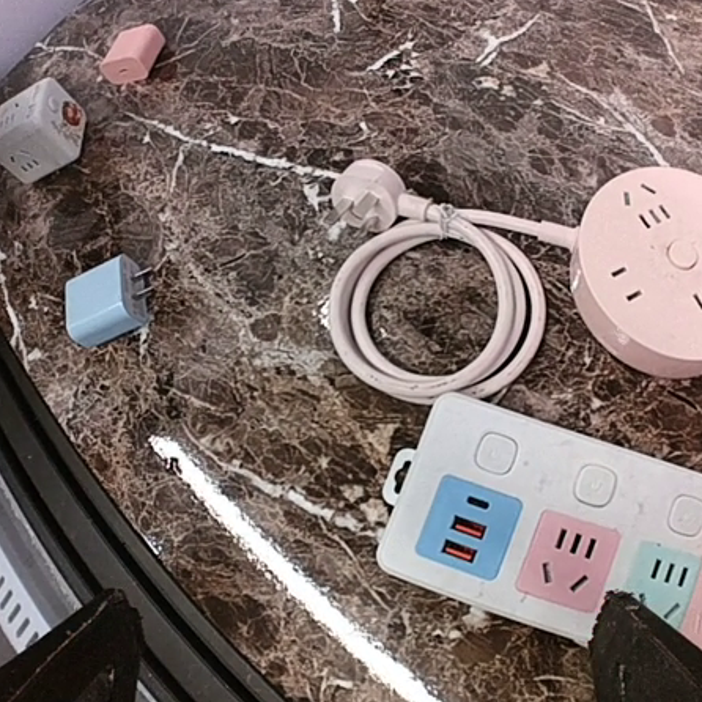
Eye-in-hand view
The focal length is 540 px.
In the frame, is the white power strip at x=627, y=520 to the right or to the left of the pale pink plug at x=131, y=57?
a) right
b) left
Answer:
a
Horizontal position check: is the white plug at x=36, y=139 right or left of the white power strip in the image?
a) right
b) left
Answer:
b
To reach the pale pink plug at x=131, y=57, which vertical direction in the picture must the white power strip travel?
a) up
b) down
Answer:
a
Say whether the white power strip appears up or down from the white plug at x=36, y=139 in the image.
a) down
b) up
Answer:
a
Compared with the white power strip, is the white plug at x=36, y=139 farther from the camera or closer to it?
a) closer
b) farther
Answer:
b
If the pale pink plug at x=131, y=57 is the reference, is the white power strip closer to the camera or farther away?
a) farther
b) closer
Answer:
b
